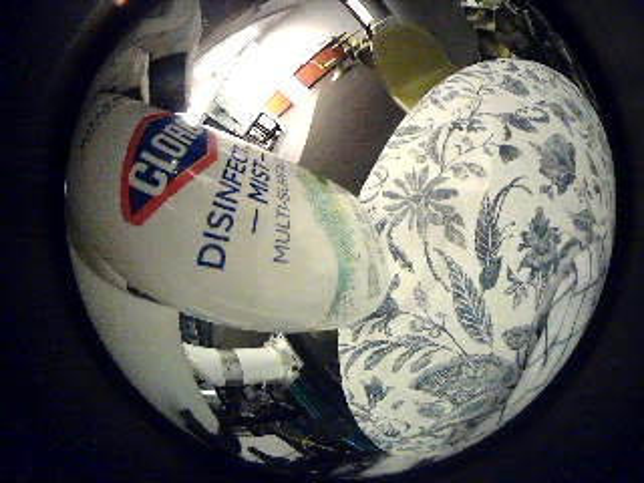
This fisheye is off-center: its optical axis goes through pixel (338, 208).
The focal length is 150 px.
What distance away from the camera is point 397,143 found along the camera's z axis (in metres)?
0.249

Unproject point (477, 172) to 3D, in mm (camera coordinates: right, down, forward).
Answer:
(176, -39, 150)

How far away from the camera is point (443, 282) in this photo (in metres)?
0.133

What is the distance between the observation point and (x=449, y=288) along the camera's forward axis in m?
0.126

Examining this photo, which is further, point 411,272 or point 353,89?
point 353,89

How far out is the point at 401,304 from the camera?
149mm

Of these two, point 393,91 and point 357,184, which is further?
point 357,184

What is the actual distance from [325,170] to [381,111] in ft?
3.184

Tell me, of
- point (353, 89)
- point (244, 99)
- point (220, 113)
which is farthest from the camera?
point (244, 99)

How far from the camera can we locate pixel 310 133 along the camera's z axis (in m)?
2.488

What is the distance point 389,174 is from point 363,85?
278.4 cm

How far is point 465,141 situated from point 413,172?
0.311ft

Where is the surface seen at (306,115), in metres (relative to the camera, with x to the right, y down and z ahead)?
(-0.792, -1.989, 3.128)

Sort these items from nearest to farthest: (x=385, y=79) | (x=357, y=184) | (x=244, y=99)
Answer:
1. (x=385, y=79)
2. (x=357, y=184)
3. (x=244, y=99)

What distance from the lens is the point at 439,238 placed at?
0.156 m

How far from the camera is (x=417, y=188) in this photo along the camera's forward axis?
0.197 meters

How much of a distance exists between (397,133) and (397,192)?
12.3 cm

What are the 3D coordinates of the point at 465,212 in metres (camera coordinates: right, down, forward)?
(0.146, 0.011, 0.147)

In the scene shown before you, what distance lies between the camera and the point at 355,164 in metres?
1.499

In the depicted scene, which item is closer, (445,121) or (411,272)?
(411,272)

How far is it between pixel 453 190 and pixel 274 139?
4427 mm

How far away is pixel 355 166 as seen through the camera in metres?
1.489

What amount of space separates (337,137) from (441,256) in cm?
200.4
